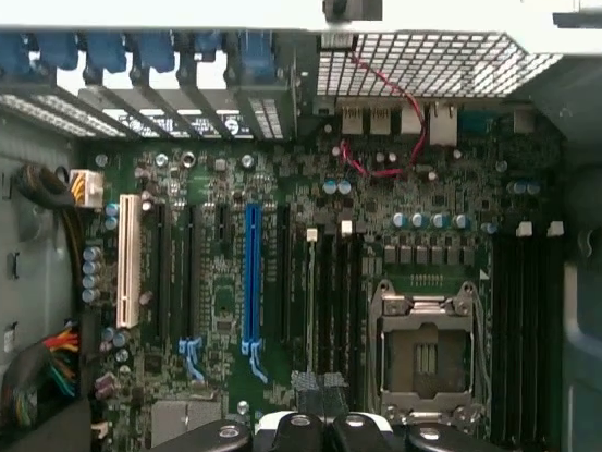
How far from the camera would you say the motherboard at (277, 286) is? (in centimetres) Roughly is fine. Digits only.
29
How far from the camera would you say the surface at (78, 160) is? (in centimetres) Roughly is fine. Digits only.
29
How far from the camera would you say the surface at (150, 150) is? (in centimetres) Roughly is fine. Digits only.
29
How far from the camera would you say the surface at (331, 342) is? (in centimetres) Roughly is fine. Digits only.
29
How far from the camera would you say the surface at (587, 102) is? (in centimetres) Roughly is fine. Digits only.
21
